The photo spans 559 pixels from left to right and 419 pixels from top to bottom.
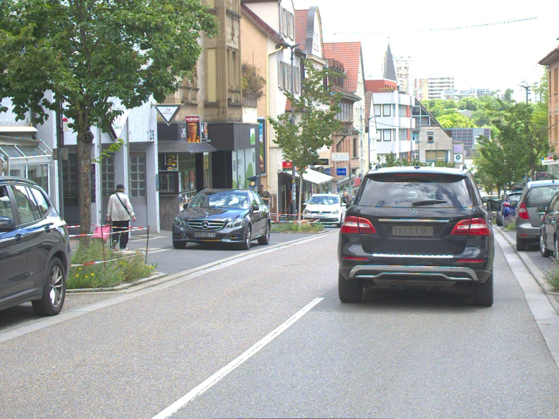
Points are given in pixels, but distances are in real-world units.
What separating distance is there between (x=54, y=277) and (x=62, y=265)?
457 mm

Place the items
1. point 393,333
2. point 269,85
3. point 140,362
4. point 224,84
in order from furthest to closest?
point 269,85 > point 224,84 > point 393,333 > point 140,362

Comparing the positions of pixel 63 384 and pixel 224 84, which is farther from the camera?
pixel 224 84

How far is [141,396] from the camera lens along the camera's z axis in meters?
8.77

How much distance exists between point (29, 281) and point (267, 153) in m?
41.5

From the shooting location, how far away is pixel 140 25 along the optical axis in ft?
58.8

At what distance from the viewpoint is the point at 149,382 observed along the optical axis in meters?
9.43

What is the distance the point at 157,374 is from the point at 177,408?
64.5 inches

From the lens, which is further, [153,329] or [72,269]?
[72,269]

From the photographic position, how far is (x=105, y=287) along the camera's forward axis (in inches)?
692

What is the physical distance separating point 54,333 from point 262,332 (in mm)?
2238

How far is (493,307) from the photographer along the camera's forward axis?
14.3m

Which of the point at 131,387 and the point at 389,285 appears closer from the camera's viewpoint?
the point at 131,387

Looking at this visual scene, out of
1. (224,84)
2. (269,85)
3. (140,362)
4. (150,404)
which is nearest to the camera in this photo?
(150,404)

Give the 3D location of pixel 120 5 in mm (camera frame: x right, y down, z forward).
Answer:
(-2445, -3111, 18385)

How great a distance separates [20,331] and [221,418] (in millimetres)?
5703

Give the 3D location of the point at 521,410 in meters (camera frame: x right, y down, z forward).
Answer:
(1.67, 1.38, 8.25)

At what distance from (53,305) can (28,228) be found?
124cm

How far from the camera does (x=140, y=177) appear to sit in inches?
1338

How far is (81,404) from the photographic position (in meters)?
8.46

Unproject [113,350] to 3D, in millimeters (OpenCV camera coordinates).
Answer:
(-1579, 1327, 11392)

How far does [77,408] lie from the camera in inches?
328

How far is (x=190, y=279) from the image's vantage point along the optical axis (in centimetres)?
2029
